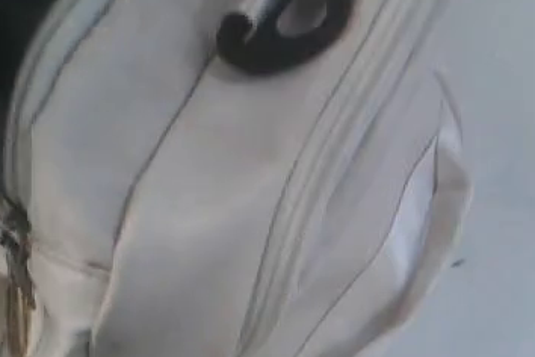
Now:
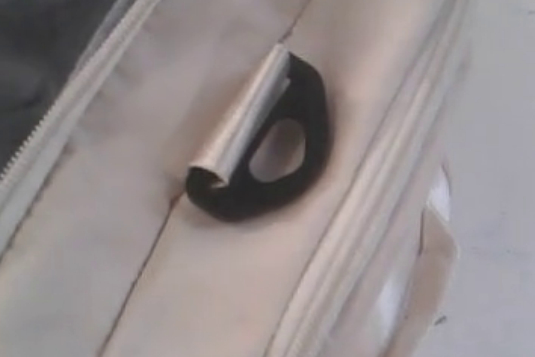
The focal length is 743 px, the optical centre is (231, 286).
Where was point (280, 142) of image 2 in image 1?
[304, 6]
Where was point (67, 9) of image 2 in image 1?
out of view
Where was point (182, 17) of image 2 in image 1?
out of view
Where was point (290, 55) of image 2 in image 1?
out of view
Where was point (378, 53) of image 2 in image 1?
out of view
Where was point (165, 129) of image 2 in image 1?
out of view
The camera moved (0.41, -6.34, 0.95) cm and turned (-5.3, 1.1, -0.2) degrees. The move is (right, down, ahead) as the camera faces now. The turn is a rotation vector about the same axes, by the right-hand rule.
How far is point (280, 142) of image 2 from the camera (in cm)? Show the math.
Same point in image 1: (304, 6)
Lens distortion: small
Without the rotation = (304, 6) rotated by (5.3, -1.1, 0.2) degrees = (293, -75)
Shift in y = -75 - 142 = -217 px
Pixels from centre = -75 - 286 = -361 px
Depth = (focal length * move down - pixels from centre * move ahead) / shift = (743 * (-6.34) - (-361) * 0.95) / (-217) = (-4710.62 - (-342.95)) / (-217) = -4367.67 / (-217) = 20.1 cm
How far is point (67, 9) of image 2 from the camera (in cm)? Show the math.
Same point in image 1: out of view, so can't triangulate
Depth: about 23.0 cm
